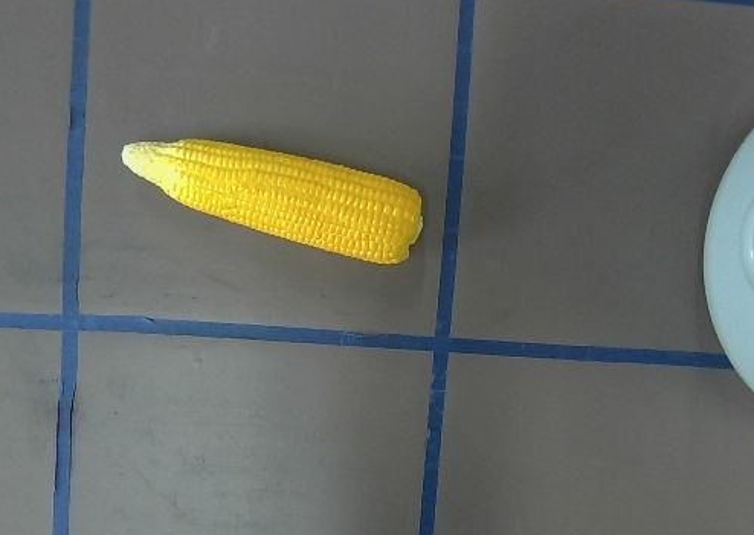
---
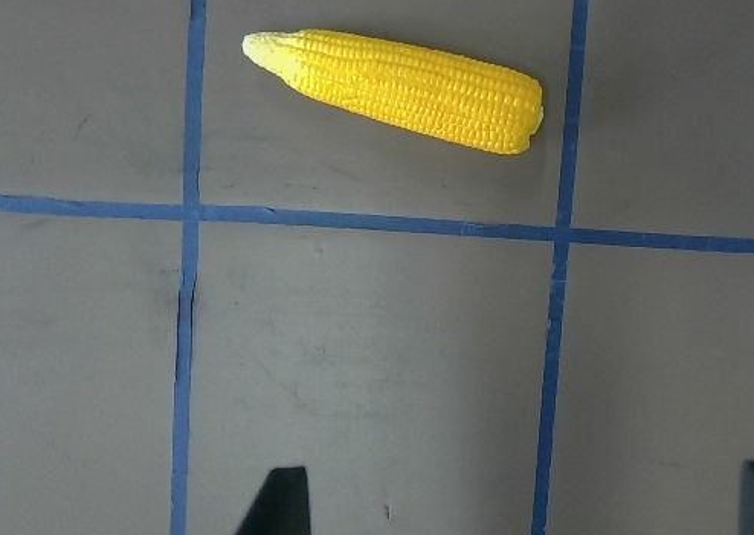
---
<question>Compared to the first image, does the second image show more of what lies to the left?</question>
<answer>yes</answer>
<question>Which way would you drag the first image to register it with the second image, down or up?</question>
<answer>up</answer>
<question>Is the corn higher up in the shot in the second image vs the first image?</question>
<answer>yes</answer>
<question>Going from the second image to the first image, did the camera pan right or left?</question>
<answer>right</answer>
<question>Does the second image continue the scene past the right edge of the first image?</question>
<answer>no</answer>
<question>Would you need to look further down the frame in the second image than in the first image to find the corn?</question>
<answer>no</answer>
